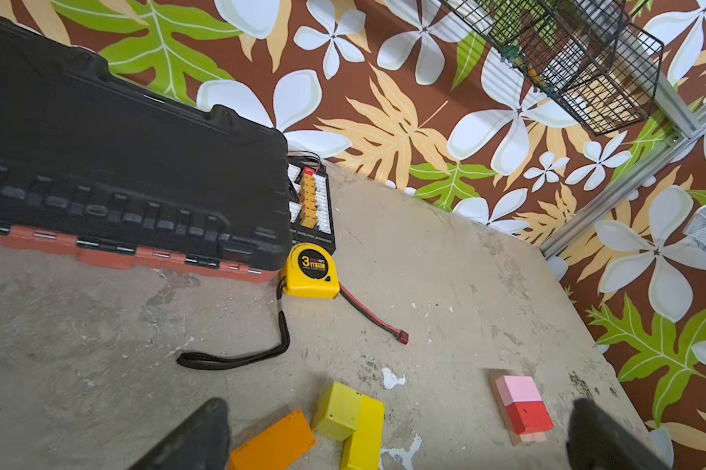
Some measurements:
**If air were blown at the black case at column 44, row 144 from the outside inward toward the photo's middle, which way would the black case at column 44, row 144 be pushed, right or left?
A. right B. left**
A

**Which way would a fan aimed from the yellow cube at column 361, row 449 at the orange brick at column 255, row 464 push the air, right or left as seen by the camera?
A. right B. left**
B

**Suppose someone at the camera is told the orange brick at column 255, row 464 is rightward of the yellow cube at column 361, row 449. Were they told the truth?
A. yes B. no**
B

